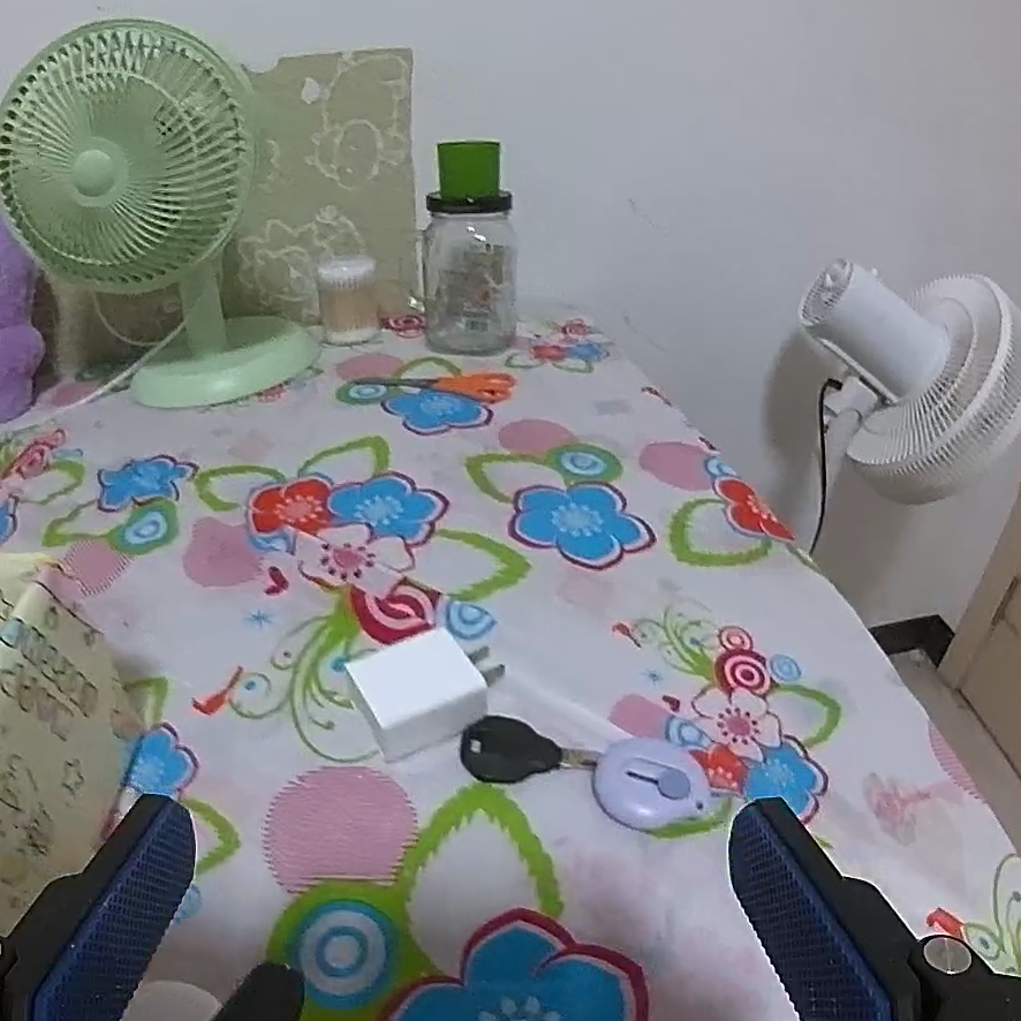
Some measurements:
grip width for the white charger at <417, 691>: 4.9 centimeters
